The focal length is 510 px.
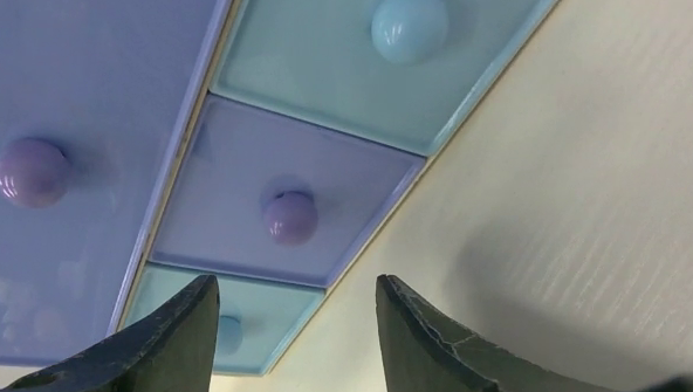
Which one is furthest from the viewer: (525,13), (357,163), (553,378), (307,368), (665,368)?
(307,368)

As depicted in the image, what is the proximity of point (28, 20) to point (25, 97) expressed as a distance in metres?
0.021

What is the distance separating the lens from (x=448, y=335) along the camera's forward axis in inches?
3.81

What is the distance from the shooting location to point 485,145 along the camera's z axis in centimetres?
15.4

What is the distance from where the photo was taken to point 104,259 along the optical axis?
0.547ft

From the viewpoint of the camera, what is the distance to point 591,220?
0.119 m

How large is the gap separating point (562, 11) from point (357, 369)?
0.133 meters

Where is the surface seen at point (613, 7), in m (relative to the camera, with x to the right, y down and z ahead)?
(0.062, -0.044, 0.127)

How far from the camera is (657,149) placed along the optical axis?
110 mm

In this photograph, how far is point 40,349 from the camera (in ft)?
0.629

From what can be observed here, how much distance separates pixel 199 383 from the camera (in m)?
0.115

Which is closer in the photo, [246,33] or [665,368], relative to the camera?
[665,368]

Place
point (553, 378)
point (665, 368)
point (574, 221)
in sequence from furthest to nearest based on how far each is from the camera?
1. point (574, 221)
2. point (665, 368)
3. point (553, 378)

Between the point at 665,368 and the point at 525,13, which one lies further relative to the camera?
the point at 525,13

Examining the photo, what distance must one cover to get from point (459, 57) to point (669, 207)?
6.8 centimetres

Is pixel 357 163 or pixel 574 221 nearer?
pixel 574 221

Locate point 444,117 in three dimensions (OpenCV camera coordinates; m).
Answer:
(0.030, -0.024, 0.163)

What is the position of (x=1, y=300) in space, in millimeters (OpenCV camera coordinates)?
(-123, 37, 168)

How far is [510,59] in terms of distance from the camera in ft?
0.493

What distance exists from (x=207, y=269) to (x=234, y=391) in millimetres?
138

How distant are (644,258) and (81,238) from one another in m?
0.155

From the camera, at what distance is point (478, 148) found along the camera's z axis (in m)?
0.157

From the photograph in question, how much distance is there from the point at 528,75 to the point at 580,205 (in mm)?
43
